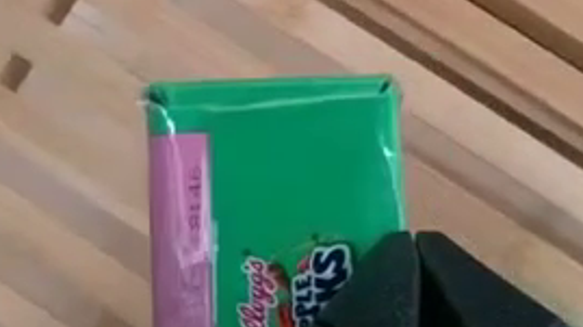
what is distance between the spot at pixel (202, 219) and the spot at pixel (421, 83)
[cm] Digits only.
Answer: 13.6
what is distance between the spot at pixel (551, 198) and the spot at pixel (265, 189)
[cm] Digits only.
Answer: 14.6
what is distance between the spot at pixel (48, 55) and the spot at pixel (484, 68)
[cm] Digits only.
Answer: 14.7
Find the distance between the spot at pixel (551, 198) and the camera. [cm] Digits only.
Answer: 22.5
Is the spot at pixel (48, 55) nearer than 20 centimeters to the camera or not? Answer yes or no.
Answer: no
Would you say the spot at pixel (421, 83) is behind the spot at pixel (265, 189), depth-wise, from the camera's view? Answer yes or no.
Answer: yes
